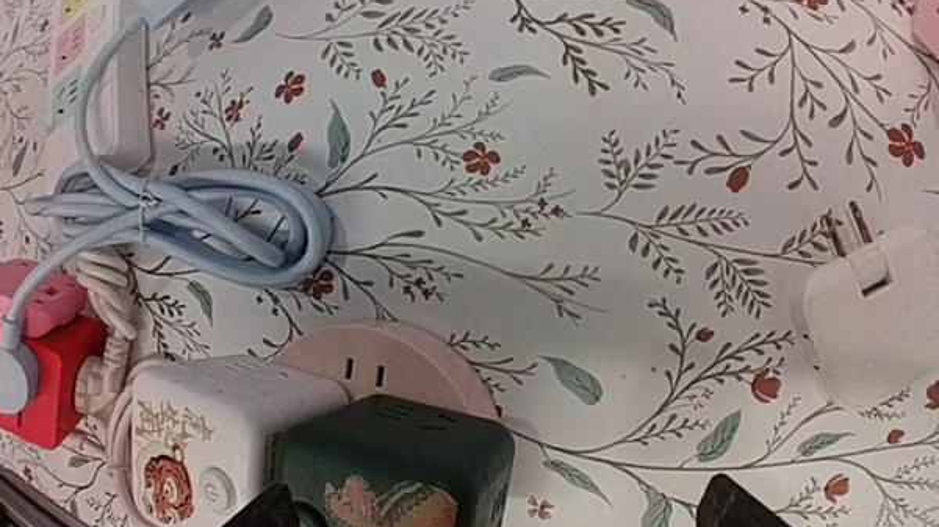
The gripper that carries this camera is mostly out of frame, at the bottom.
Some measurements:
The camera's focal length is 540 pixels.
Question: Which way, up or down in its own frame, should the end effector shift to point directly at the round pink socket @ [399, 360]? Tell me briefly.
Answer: Move down.

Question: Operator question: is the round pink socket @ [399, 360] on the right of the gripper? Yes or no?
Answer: no

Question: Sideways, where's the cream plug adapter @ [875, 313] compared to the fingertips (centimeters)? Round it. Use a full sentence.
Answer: The left/right gap between the gripper fingers and the cream plug adapter @ [875, 313] measures 14 centimeters right.

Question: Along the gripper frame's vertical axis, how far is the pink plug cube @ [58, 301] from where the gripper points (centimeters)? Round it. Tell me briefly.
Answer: Move 3 centimeters down.

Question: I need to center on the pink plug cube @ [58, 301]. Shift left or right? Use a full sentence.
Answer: The pink plug cube @ [58, 301] is positioned to the gripper's left.

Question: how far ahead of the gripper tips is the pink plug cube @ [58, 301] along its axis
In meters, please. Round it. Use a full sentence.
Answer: Counting only the direction the gripper points, the pink plug cube @ [58, 301] is ahead of the jaw tips by 0.12 meters.

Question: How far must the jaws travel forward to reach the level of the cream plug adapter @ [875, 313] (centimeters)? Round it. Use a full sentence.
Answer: Moving straight along its axis, the tool tip reaches the level of the cream plug adapter @ [875, 313] after 7 centimeters.

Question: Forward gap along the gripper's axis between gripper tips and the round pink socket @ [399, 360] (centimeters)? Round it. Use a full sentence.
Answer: Projected onto the approach axis, the distance from the fingertips to the round pink socket @ [399, 360] comes to 9 centimeters.

